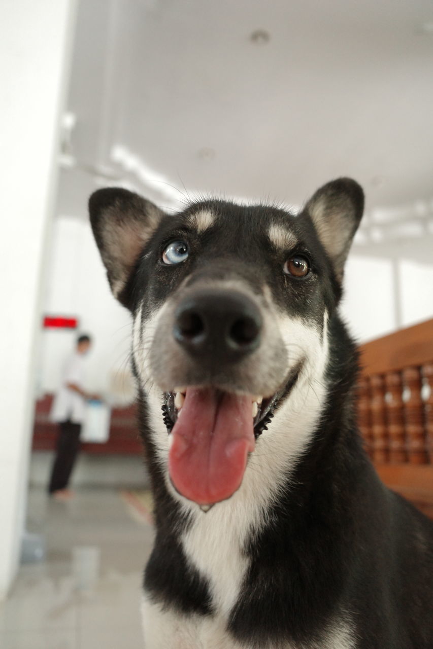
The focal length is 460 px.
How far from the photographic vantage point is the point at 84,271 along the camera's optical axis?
9133 millimetres

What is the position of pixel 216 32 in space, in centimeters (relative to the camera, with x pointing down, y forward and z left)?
(-291, 458, 0)

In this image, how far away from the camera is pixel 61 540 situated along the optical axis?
3287 millimetres

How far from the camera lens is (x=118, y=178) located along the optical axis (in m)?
7.33

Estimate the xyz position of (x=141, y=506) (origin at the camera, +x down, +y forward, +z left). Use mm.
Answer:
(2024, 5090, 833)

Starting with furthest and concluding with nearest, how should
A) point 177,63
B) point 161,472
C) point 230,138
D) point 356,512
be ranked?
1. point 230,138
2. point 177,63
3. point 161,472
4. point 356,512

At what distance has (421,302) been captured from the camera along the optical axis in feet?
28.3

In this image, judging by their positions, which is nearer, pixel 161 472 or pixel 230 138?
pixel 161 472

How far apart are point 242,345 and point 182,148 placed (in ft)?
20.2

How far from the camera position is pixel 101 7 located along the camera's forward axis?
4461 mm

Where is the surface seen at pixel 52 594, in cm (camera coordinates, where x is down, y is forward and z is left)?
(129, 220, 78)

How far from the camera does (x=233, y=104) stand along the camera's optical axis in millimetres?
5590

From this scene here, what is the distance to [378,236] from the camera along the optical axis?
8609 mm

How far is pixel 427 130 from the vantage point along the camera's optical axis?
6004mm

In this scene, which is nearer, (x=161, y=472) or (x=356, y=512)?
(x=356, y=512)

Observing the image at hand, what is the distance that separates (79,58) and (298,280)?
5032 mm

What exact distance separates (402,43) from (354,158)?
2103mm

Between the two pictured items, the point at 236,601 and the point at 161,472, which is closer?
the point at 236,601

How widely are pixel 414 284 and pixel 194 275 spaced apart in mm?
8477

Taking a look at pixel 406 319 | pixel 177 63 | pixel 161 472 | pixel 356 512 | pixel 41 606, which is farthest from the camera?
pixel 406 319

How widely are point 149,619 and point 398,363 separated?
2.04 m

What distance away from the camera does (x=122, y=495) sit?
6.09m

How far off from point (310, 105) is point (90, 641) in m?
5.71
